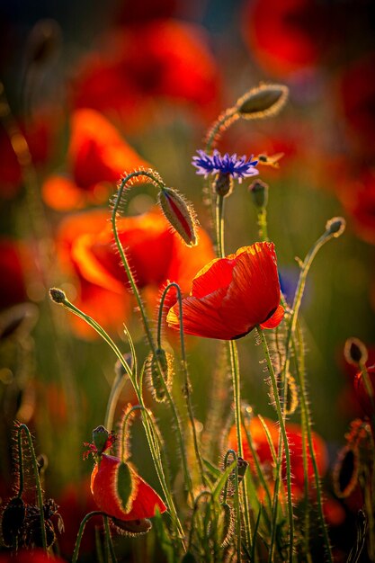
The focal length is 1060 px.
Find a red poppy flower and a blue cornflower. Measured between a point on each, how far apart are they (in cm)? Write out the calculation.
Red poppy flower: pixel (142, 257), depth ~ 48.7 cm
Blue cornflower: pixel (225, 165), depth ~ 37.9 cm
Gap in the image plane ~ 4.6 cm
Depth gap = 48.7 - 37.9 = 10.8 cm
Total distance = sqrt(gap in the image plane**2 + depth gap**2) = sqrt(4.6**2 + 10.8**2) = 11.7 cm
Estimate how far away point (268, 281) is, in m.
0.361
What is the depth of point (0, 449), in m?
0.518
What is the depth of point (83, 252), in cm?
49.4
